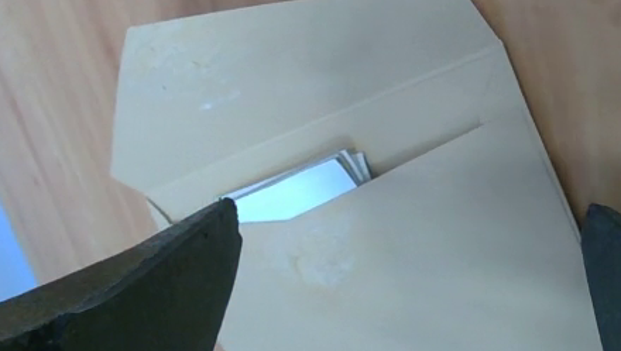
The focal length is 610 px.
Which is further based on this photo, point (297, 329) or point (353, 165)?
point (297, 329)

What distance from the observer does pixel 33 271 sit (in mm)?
528

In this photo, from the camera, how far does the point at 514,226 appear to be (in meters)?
0.16

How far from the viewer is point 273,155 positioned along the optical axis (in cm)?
22.9

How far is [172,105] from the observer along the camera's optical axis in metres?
0.24

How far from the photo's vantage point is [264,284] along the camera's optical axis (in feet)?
0.88

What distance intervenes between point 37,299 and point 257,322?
0.653 ft

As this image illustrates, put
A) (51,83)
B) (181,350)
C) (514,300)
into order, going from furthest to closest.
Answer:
1. (51,83)
2. (514,300)
3. (181,350)

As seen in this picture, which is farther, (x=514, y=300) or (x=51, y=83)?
(x=51, y=83)

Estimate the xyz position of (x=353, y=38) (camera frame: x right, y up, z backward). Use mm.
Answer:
(13, 40, -176)

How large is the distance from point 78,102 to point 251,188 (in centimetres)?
13.7

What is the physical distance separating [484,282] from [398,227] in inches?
1.29

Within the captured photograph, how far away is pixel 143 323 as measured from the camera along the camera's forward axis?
0.10 metres

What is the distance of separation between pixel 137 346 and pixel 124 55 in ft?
0.46

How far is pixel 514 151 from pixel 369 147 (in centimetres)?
5.2

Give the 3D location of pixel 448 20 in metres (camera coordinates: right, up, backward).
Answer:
(0.035, 0.039, -0.150)

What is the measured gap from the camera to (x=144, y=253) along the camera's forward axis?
0.373 feet

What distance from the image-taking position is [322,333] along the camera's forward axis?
0.25 meters

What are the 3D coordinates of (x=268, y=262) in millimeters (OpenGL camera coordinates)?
(-16, -35, -258)

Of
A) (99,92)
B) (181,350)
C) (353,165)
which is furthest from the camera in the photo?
(99,92)

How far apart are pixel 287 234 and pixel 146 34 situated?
0.09 metres

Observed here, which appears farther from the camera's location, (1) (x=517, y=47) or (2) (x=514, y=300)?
(2) (x=514, y=300)

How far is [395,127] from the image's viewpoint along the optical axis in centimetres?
17.8
